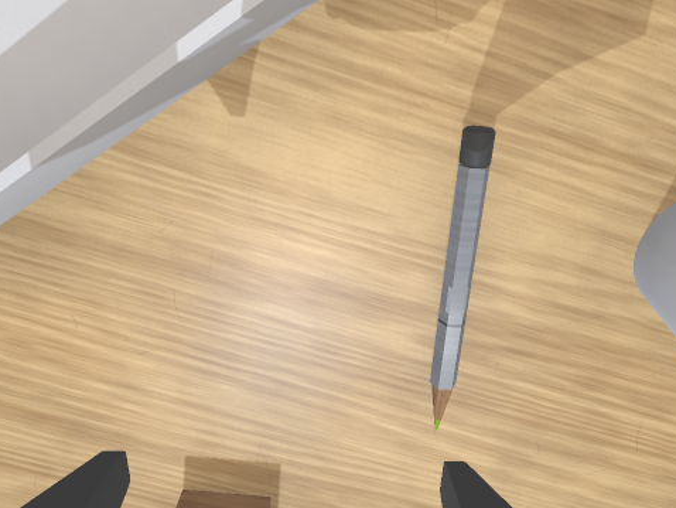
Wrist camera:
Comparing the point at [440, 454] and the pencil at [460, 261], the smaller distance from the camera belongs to the pencil at [460, 261].
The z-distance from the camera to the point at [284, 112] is 175 mm.
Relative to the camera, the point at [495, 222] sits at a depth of 190 mm.
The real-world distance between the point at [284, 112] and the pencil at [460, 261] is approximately 82 mm.
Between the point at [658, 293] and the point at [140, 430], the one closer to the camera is the point at [658, 293].
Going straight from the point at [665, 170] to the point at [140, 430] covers 240 mm.
